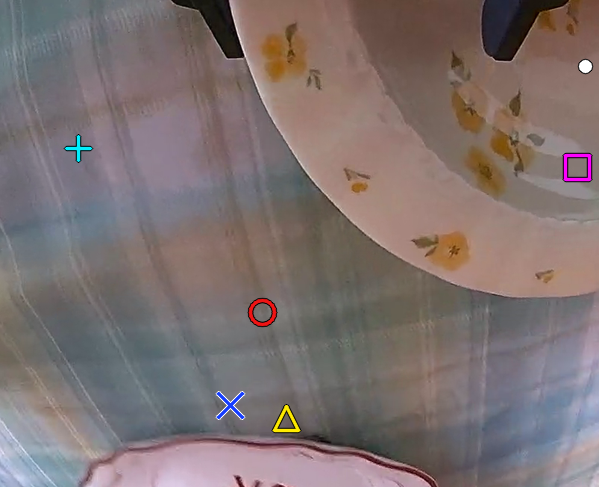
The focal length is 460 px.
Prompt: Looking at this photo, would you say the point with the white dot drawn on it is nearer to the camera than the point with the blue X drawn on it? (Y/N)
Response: Y

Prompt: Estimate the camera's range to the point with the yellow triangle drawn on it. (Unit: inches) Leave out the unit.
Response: 7.7

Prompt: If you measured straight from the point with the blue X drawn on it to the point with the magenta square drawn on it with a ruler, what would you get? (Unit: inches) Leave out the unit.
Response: 6.4

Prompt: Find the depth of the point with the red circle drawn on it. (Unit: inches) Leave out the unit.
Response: 6.5

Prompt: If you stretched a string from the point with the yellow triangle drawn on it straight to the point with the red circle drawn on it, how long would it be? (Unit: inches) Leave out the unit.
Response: 2.4

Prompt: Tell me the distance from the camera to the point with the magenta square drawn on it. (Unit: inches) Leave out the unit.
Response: 4.6

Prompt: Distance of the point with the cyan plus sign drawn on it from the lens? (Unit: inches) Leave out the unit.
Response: 5.3

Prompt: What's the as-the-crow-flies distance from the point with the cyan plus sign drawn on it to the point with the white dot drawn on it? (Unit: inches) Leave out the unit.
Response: 6.5

